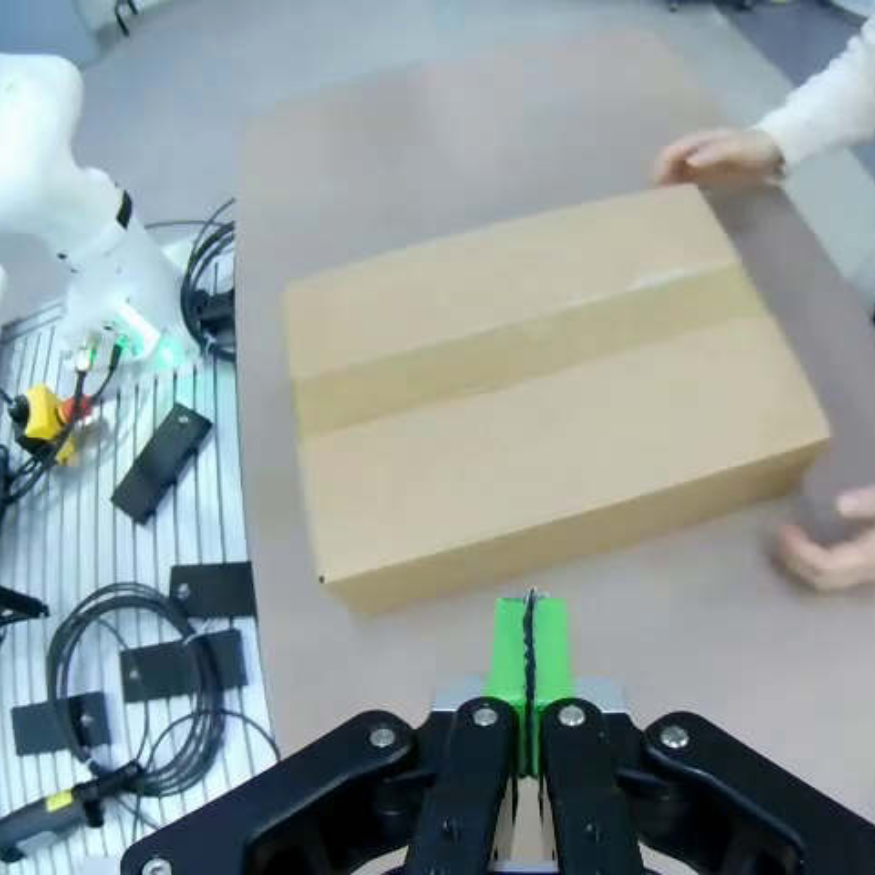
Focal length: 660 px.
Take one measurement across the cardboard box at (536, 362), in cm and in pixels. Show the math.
Real size: about 25.9 cm
Opposite edges: (501, 225), (587, 554)
Apparent size = sqrt((587 - 501)^2 + (554 - 225)^2) = 340 px
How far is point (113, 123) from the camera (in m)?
2.346
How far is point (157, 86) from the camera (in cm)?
242.6
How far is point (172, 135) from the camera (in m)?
2.210
